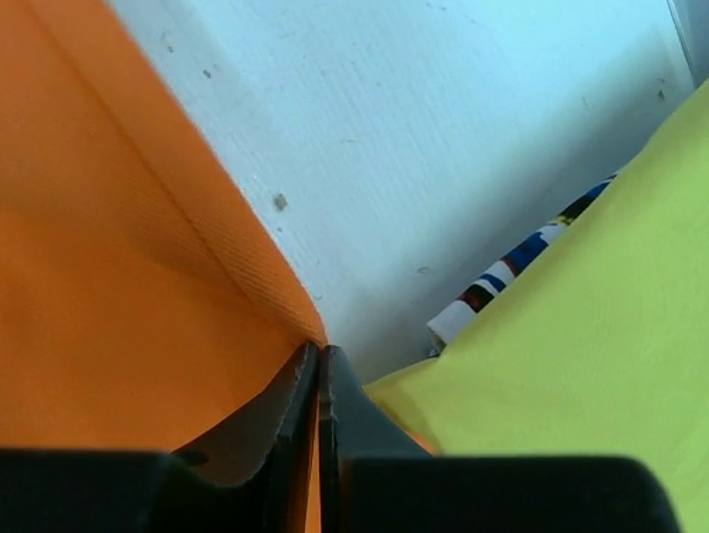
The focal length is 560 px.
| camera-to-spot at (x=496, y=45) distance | 10 inches |
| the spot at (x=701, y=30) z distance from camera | 11 inches |
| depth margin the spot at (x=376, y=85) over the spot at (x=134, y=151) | 2 inches |
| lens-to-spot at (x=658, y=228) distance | 8 inches |
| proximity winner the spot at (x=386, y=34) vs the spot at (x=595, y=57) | the spot at (x=386, y=34) |
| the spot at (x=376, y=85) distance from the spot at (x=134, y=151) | 4 inches |
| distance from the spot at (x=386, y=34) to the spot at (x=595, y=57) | 4 inches |
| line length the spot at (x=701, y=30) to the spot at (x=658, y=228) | 5 inches |
